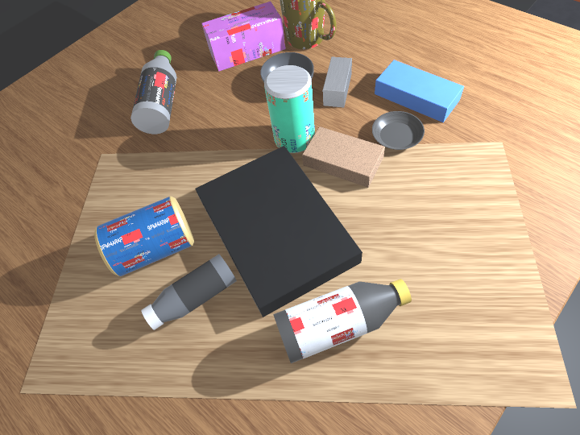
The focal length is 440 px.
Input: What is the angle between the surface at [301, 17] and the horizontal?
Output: 88°
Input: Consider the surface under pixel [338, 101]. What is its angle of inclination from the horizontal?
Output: 90°
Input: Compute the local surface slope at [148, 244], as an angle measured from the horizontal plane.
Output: 54°
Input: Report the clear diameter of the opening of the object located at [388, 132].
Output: 7.7 cm
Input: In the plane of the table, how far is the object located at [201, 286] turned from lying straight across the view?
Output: 35°
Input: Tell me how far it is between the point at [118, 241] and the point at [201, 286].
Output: 12.1 cm
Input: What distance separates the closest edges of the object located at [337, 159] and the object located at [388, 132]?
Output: 1.0 cm
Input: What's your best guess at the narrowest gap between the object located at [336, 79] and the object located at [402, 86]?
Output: 4.6 cm
